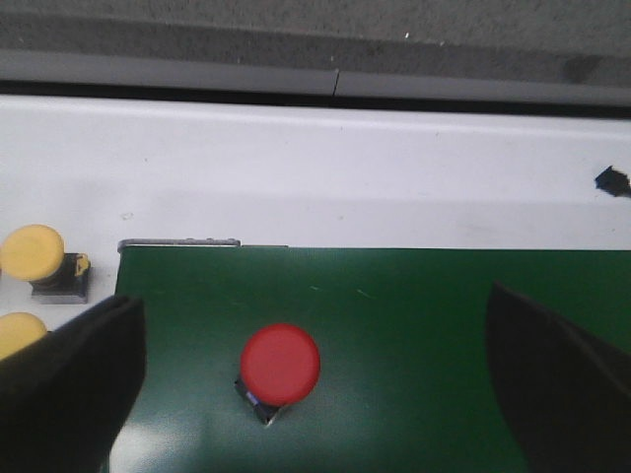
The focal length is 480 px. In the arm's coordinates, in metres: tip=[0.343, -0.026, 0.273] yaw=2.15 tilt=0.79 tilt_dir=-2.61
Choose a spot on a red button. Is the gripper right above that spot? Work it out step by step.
Red button: at (281, 368)
Where the gripper would land: (293, 395)
Gap right in the picture ≈ -0.006 m
Gap up in the picture ≈ 0.011 m
Picture right, in the arm's axes = (cos(yaw), sin(yaw)) = (cos(2.15), sin(2.15)) = (-0.547, 0.837)
Picture up, in the arm's axes = (-sin(yaw), cos(yaw)) = (-0.837, -0.547)
Move = gap right × picture right + gap up × picture up = -0.006 × (-0.547, 0.837) + 0.011 × (-0.837, -0.547) = (-0.006, -0.011) m
Goal = tip + move = (0.343, -0.026) + (-0.006, -0.011) = (0.337, -0.037) m
Length of the move = √((-0.006)² + (-0.011)²) = 0.013 m
Lined up (within 0.02 m)? 0.013 < 0.02, so yes
